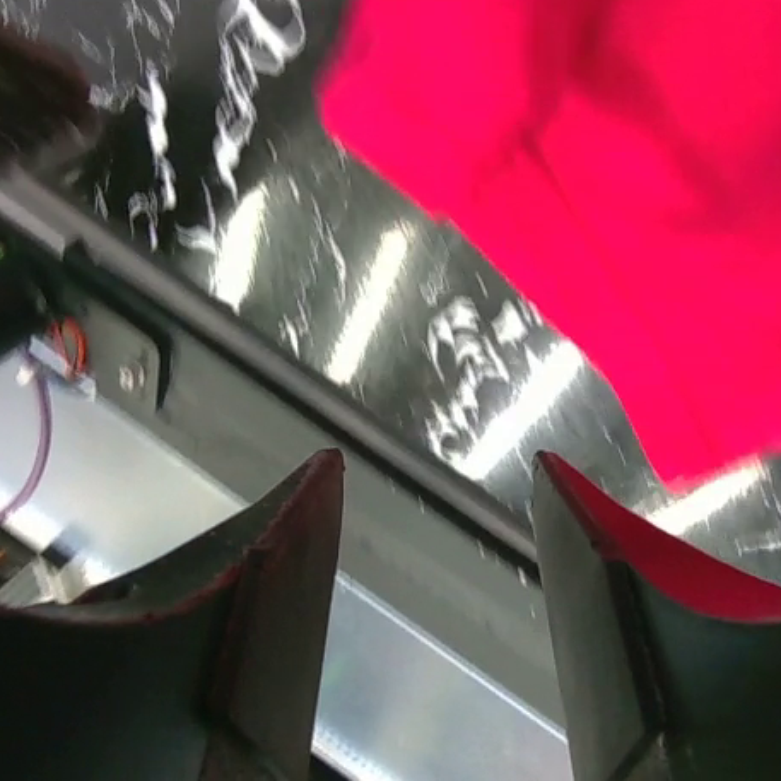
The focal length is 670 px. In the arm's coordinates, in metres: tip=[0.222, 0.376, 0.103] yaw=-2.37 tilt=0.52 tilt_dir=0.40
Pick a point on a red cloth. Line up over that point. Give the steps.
Red cloth: at (713, 158)
Going straight down, the gripper lands at: (563, 285)
Offset right in the picture ~ 0.034 m
Offset up in the picture ~ 0.046 m
Picture right, in the arm's axes = (cos(yaw), sin(yaw)) = (cos(-2.37), sin(-2.37)) = (-0.717, -0.697)
Picture up, in the arm's axes = (-sin(yaw), cos(yaw)) = (0.697, -0.717)
Move = offset right * picture right + offset up * picture up = 0.034 * (-0.717, -0.697) + 0.046 * (0.697, -0.717) = (0.008, -0.057) m
Goal = tip + move = (0.222, 0.376) + (0.008, -0.057) = (0.230, 0.319) m
Length of the move = sqrt(0.008**2 + (-0.057)**2) = 0.058 m
Lined up before the move (within 0.02 m)? 0.058 >= 0.02, so no
